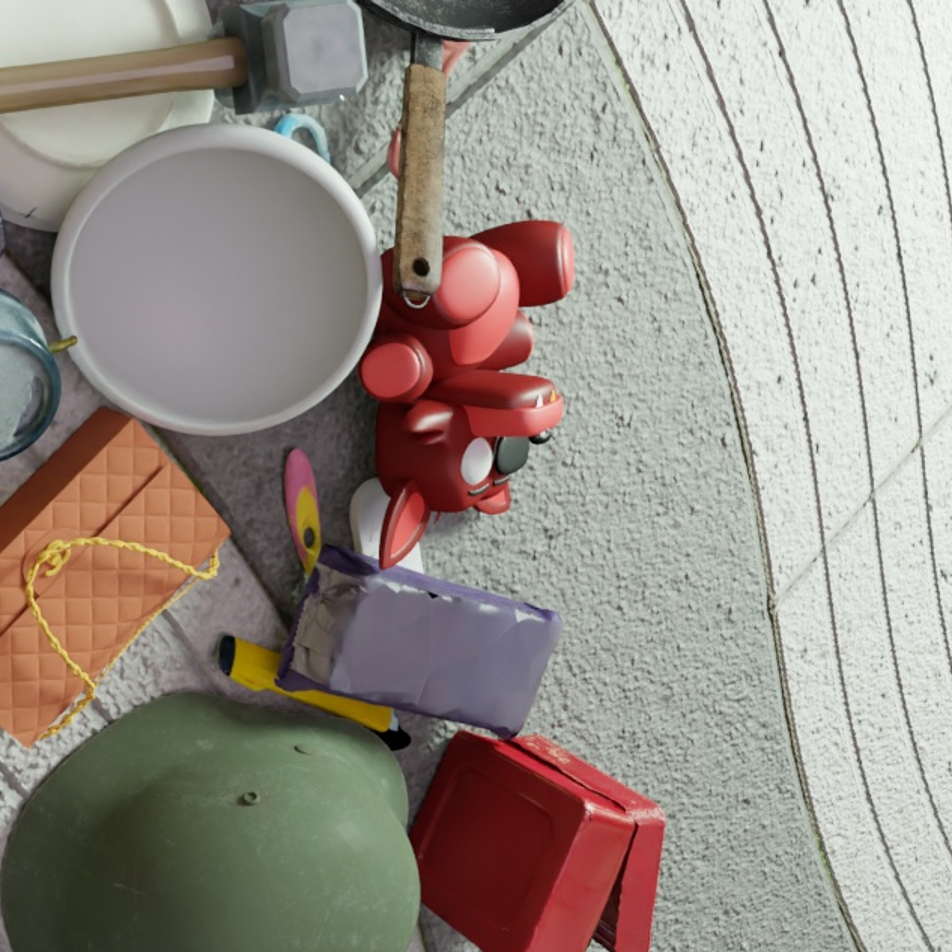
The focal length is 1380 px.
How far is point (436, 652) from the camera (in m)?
0.867
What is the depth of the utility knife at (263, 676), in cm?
89.7
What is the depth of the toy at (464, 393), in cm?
84.7
